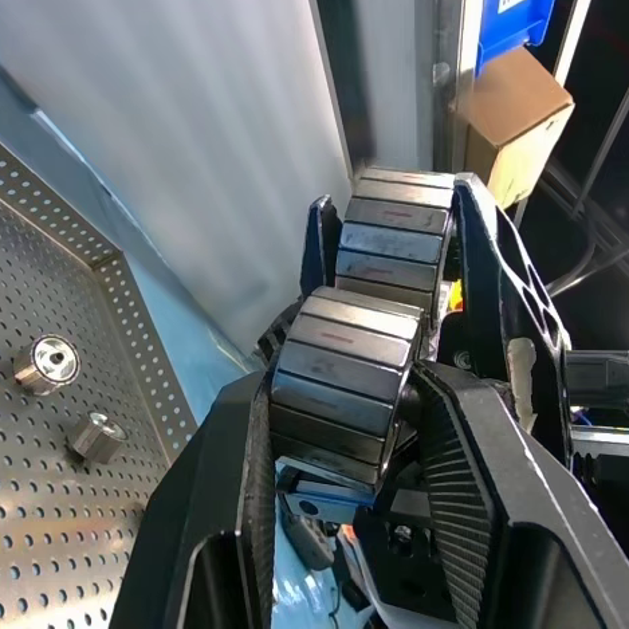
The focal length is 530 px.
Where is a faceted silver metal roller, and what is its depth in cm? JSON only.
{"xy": [44, 364], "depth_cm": 35.7}
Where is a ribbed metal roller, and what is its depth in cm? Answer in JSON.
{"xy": [349, 350], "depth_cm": 9.4}
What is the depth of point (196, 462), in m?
0.074
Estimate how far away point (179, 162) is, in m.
0.887
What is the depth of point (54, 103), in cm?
76.8
